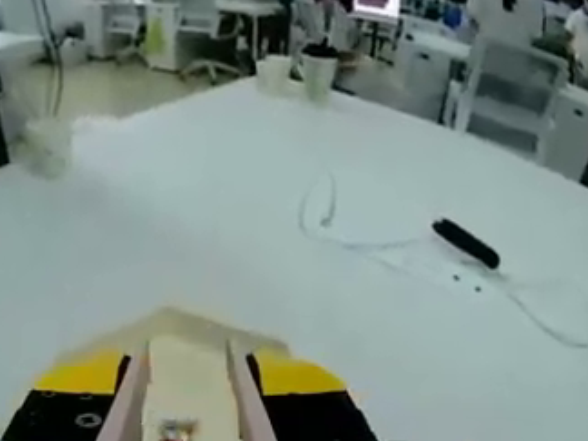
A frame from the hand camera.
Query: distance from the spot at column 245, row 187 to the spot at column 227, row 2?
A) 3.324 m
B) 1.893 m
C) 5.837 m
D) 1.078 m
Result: A
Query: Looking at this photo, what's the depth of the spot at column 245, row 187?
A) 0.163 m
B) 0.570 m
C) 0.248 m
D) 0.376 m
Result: B
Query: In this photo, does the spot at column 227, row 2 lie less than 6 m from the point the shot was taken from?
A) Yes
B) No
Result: A
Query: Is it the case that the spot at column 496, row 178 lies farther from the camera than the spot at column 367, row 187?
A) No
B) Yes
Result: B
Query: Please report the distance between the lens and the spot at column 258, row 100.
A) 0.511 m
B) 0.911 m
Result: B
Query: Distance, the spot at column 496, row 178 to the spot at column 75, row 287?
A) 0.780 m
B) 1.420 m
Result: A
